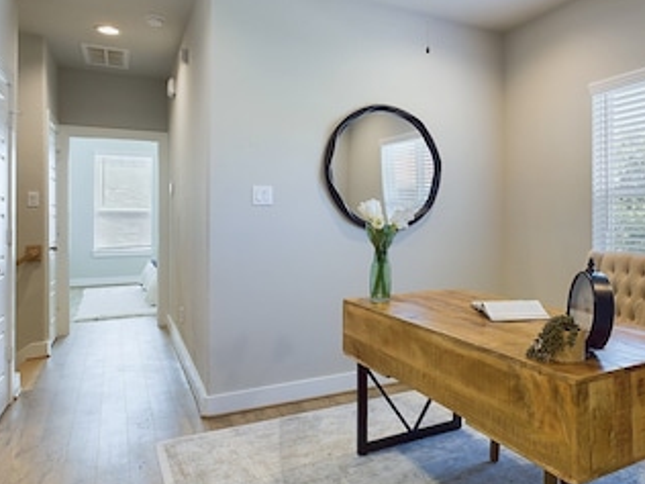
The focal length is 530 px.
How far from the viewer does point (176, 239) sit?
5309mm

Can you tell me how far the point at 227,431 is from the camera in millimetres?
3138

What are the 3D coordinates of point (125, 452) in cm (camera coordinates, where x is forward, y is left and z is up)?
(305, 91, -102)

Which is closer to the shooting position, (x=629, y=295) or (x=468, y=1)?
(x=629, y=295)

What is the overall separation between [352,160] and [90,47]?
2.83 metres

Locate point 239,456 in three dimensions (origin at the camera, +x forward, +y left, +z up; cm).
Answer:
(281, 35, -101)

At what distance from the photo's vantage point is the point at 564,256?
3486 mm

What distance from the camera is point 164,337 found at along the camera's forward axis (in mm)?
5750

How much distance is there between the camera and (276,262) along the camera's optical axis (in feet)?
11.5

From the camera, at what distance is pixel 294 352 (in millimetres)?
3577

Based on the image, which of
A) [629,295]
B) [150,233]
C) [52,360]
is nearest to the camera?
[629,295]

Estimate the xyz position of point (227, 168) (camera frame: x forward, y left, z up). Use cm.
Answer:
(338, 52, 46)

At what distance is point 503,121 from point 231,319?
2504mm

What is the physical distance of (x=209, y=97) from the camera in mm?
3369

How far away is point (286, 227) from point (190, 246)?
3.19 feet

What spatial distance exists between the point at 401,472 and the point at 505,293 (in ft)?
6.83

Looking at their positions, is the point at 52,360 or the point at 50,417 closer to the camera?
the point at 50,417

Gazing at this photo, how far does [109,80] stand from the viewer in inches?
235

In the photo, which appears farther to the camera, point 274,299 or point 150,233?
point 150,233

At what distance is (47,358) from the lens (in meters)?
5.10

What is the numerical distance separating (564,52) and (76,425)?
12.5 feet

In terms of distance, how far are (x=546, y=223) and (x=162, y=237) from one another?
4.16 metres

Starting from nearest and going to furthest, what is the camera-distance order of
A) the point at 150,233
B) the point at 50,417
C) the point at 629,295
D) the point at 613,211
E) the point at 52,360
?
1. the point at 629,295
2. the point at 613,211
3. the point at 50,417
4. the point at 52,360
5. the point at 150,233
